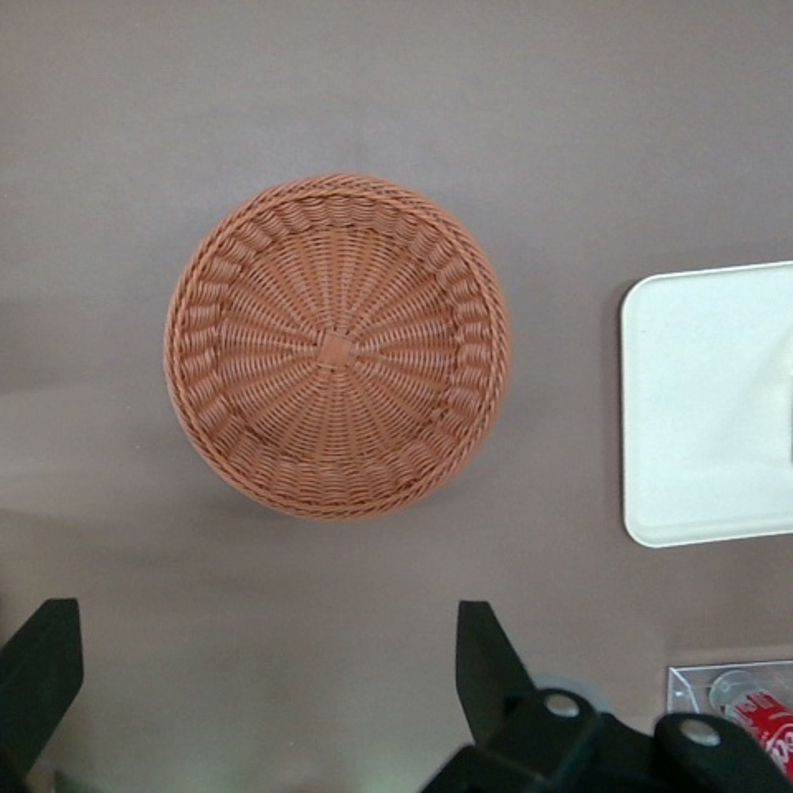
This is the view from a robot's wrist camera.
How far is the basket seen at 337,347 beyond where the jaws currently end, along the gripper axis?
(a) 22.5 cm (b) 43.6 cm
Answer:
b
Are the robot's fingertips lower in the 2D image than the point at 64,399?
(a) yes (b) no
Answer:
a
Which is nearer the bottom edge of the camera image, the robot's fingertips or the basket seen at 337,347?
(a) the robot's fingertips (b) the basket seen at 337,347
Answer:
a
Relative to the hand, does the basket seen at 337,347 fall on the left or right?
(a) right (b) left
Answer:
a
